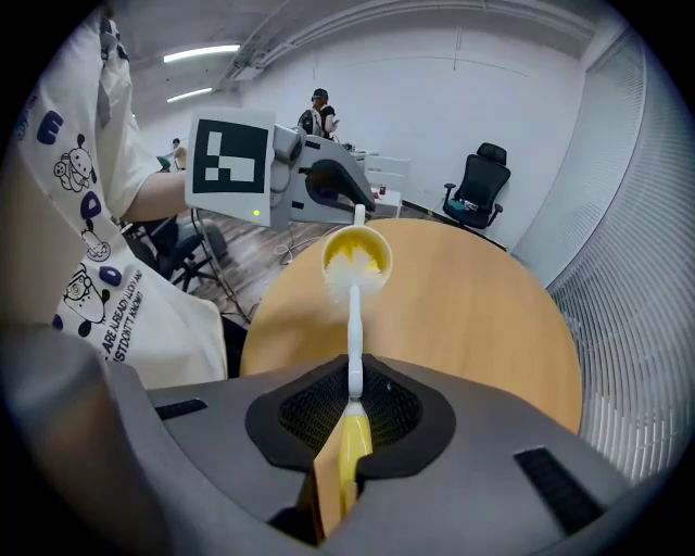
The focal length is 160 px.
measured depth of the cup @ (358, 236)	181 mm
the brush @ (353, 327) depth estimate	117 mm
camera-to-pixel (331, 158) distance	150 mm
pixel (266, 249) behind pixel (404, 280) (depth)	1215 mm
